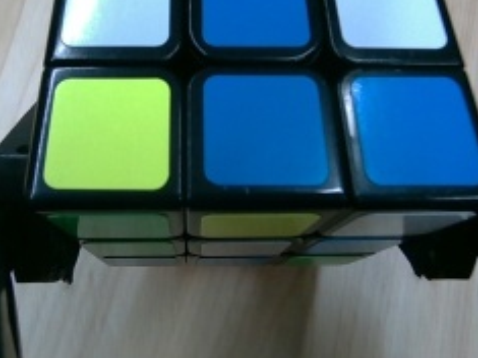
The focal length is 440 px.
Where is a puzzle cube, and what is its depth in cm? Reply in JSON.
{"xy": [257, 43], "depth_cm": 6.7}
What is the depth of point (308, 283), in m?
0.118
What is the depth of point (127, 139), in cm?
6.1
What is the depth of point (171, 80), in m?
0.064
